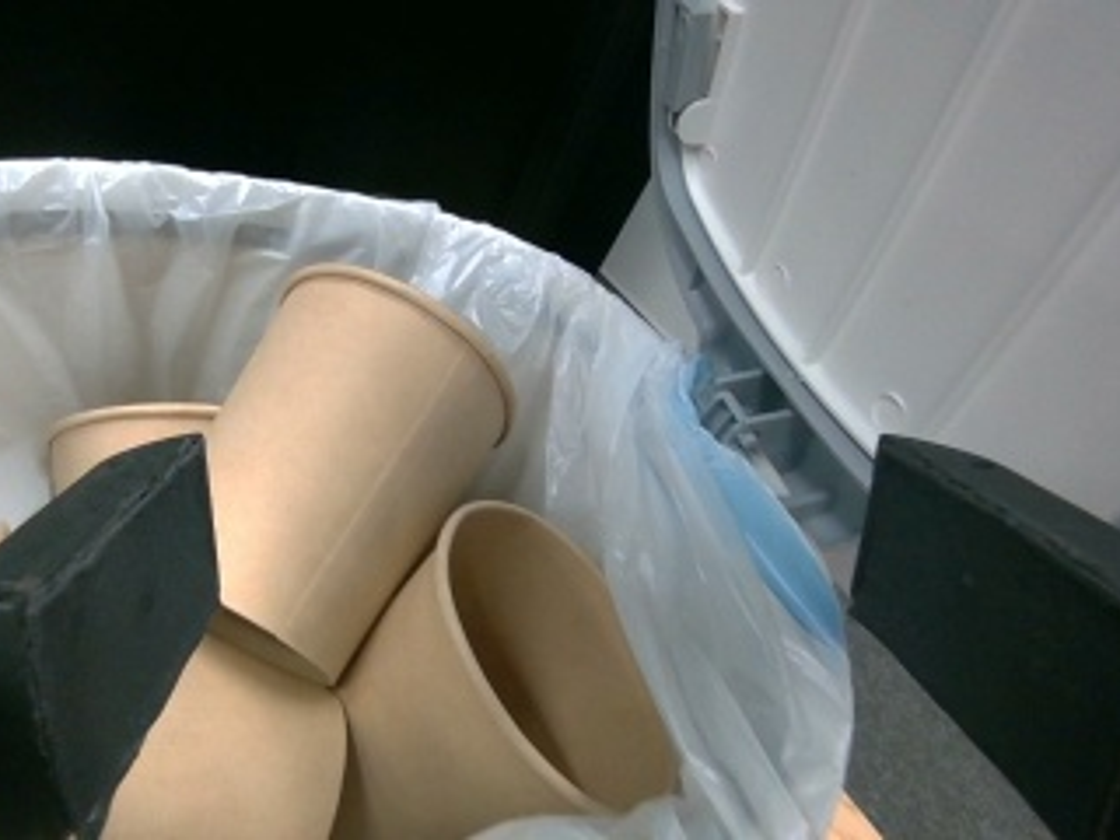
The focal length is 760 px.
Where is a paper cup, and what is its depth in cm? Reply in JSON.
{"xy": [365, 411], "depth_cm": 16.9}
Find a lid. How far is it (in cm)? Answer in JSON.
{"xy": [932, 166], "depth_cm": 14.1}
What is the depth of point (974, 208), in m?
0.134
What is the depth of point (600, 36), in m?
1.347
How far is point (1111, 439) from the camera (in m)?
0.117
